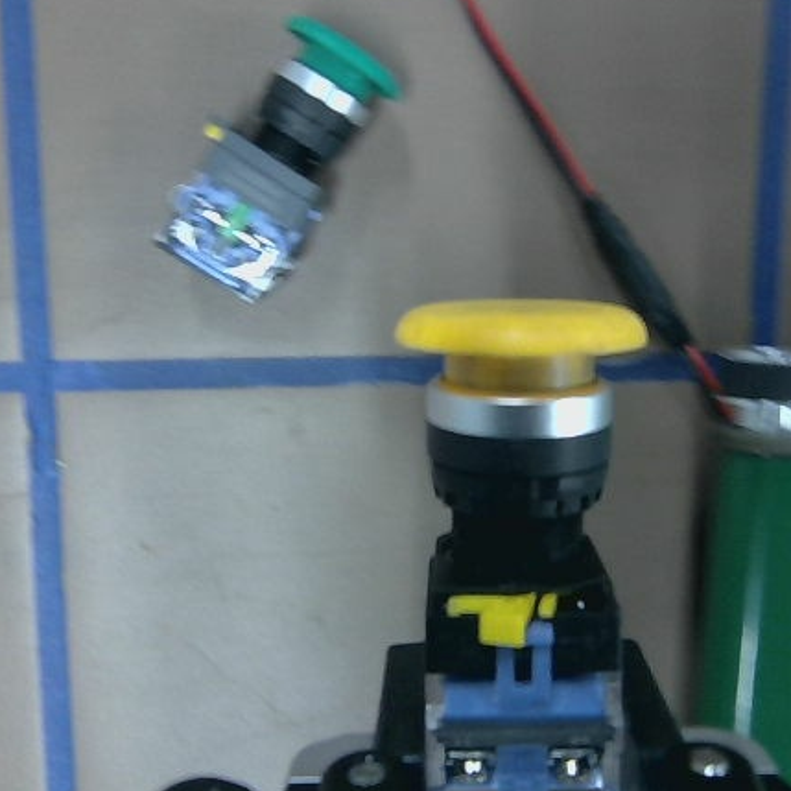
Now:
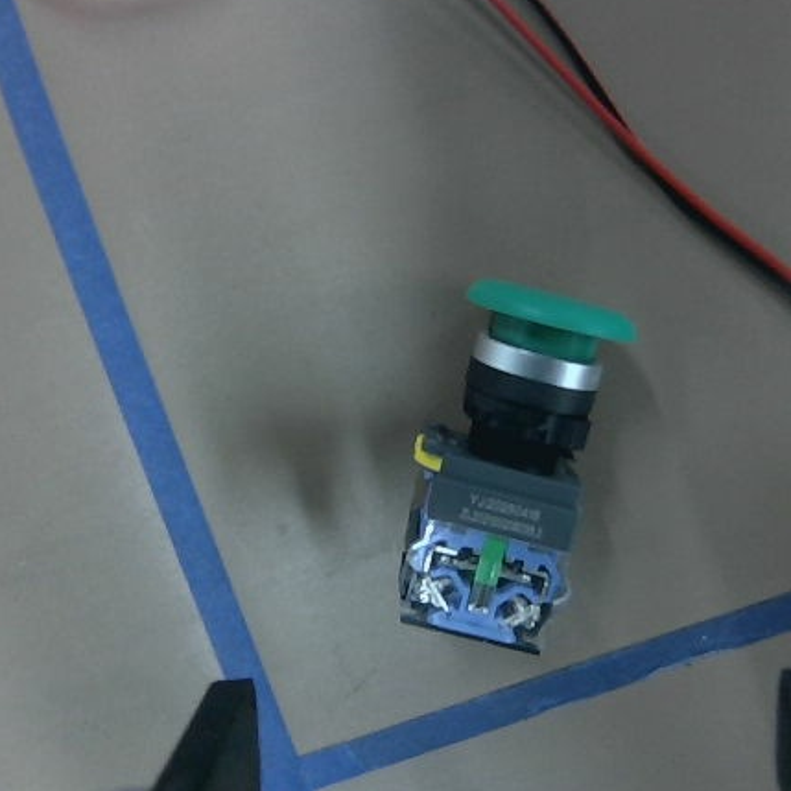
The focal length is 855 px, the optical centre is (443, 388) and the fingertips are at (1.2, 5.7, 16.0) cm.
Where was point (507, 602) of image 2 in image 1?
[238, 257]
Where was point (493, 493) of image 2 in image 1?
[252, 169]
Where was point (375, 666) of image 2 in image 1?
[135, 306]
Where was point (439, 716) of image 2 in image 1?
[172, 364]
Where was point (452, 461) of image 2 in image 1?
[229, 137]
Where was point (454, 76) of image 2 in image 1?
out of view
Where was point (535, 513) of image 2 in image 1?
[278, 194]
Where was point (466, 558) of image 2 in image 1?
[217, 212]
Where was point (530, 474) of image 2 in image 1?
[284, 166]
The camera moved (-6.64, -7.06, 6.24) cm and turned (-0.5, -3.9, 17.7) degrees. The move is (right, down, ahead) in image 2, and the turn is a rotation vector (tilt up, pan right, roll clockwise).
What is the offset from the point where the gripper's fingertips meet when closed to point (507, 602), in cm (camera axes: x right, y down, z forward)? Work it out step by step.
In image 1: (238, 257)
Lens distortion: small
Corrected for the turn = (238, 257) rotated by (0.5, 3.9, -17.7) degrees = (267, 310)
Parallax in y = 310 - 602 = -292 px
Pixels from centre = 310 - 388 = -78 px
Depth = (focal length * move down - pixels from centre * move ahead) / parallax = (855 * (-7.06) - (-78) * 6.24) / (-292) = (-6036.3 - (-486.72)) / (-292) = -5549.58 / (-292) = 19.0 cm
Right of the camera = (x - centre x) * depth / focal length = (507 - 443) * 19.0 / 855 = 1.4 cm
Down from the camera = (y - centre y) * depth / focal length = (602 - 388) * 19.0 / 855 = 4.8 cm
From the fingertips = (right, down, depth) - fingertips = (1.4, 4.8, 19.0) - (1.2, 5.7, 16.0) = (0.2, -0.9, 3.0) cm
Between the fingers? no
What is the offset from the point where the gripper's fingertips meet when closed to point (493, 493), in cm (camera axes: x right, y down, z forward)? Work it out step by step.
In image 1: (252, 169)
Lens distortion: small
Corrected for the turn = (252, 169) rotated by (0.5, 3.9, -17.7) degrees = (254, 223)
Parallax in y = 223 - 493 = -270 px
Pixels from centre = 223 - 388 = -165 px
Depth = (focal length * move down - pixels from centre * move ahead) / parallax = (855 * (-7.06) - (-165) * 6.24) / (-270) = (-6036.3 - (-1029.6)) / (-270) = -5006.7 / (-270) = 18.5 cm
Right of the camera = (x - centre x) * depth / focal length = (493 - 443) * 18.5 / 855 = 1.1 cm
Down from the camera = (y - centre y) * depth / focal length = (493 - 388) * 18.5 / 855 = 2.3 cm
From the fingertips = (right, down, depth) - fingertips = (1.1, 2.3, 18.5) - (1.2, 5.7, 16.0) = (-0.1, -3.4, 2.5) cm
Between the fingers? no
